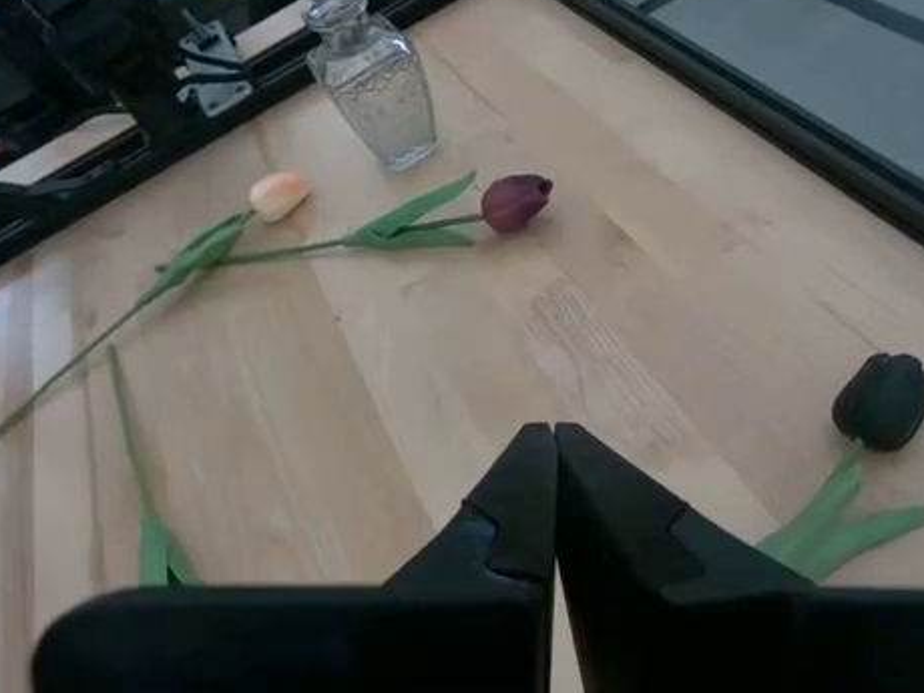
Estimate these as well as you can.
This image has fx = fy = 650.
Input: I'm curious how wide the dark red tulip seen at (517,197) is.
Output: 4.2 cm
